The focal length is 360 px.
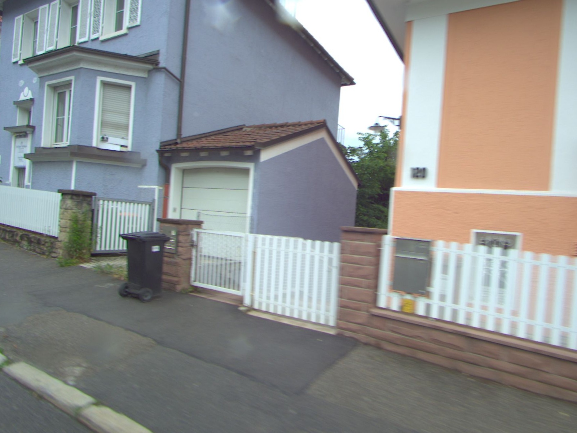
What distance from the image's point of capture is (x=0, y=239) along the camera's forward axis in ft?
29.0

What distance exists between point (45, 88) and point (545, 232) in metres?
11.8

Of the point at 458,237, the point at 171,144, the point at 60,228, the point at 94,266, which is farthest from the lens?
the point at 171,144

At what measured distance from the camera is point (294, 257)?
4.66m

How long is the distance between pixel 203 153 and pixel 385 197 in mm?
14834

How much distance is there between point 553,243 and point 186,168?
7782mm

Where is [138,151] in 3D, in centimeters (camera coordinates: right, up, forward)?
(-378, 157, 937)

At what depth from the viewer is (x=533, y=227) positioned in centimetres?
473

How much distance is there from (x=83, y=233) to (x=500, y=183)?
7.62 meters

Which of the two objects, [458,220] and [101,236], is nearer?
[458,220]

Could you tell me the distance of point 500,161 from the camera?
5.07m

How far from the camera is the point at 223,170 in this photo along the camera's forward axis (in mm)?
8629

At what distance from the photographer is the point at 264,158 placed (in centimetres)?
777

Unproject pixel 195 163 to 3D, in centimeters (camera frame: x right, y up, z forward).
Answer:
(-219, 121, 869)

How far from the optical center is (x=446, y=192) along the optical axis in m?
5.37

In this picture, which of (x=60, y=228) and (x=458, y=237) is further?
(x=60, y=228)

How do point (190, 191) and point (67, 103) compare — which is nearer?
point (190, 191)

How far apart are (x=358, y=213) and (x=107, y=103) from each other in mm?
9494

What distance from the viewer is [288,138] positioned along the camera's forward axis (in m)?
8.42

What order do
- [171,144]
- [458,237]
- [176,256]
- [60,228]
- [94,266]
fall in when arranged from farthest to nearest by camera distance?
[171,144] > [60,228] > [94,266] > [176,256] > [458,237]

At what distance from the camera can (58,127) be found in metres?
10.2

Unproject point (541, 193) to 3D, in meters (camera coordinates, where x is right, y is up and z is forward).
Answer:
(3.50, 0.31, 4.71)

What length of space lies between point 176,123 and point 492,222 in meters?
7.66
